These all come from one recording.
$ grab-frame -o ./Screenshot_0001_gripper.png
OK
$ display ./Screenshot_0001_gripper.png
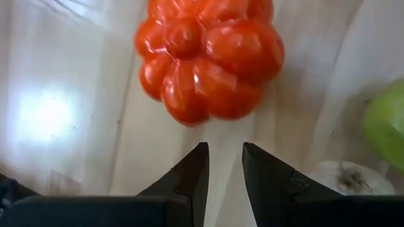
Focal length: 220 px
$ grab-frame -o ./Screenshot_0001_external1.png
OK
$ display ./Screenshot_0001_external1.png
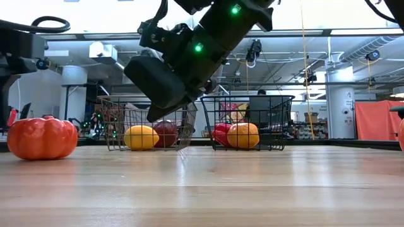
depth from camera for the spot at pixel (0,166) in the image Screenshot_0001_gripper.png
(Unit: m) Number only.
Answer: 0.239
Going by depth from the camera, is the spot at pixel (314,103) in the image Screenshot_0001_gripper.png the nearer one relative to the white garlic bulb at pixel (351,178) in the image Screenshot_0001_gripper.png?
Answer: No
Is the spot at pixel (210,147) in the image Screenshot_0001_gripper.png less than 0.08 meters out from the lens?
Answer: No
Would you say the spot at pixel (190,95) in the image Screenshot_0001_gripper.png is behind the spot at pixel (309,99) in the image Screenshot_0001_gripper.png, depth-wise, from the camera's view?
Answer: No
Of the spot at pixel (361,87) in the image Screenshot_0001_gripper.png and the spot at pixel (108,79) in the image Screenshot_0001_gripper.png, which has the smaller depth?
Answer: spot at pixel (361,87) in the image Screenshot_0001_gripper.png
